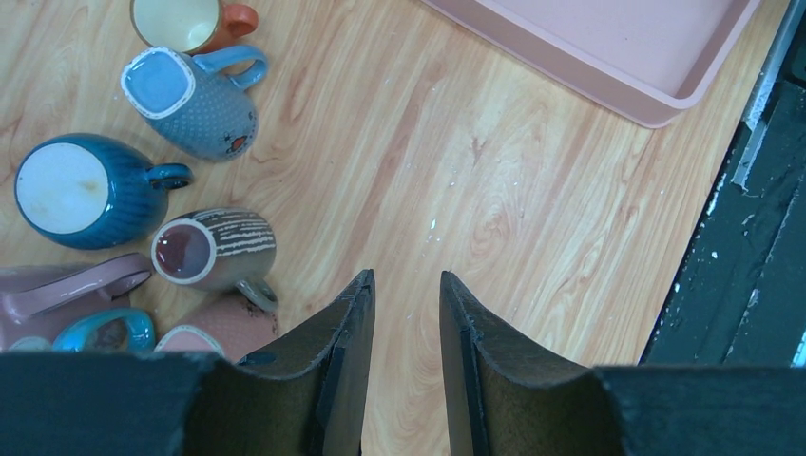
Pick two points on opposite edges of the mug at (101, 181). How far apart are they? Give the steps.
Real size ≈ 8.2 cm
Edges: (78, 248), (117, 140)
Size in pixels = √((117 − 78)² + (248 − 140)²) = 115 px
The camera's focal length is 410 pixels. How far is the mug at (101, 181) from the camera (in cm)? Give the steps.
Distance = focal length × real size / size in pixels = 410 × 8.2 / 115 = 29.2 cm
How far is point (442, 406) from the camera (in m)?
0.347
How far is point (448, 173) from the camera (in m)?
0.351
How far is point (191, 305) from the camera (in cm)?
34.1
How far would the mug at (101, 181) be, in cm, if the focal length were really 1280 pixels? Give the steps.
Distance = focal length × real size / size in pixels = 1280 × 8.2 / 115 = 91.3 cm
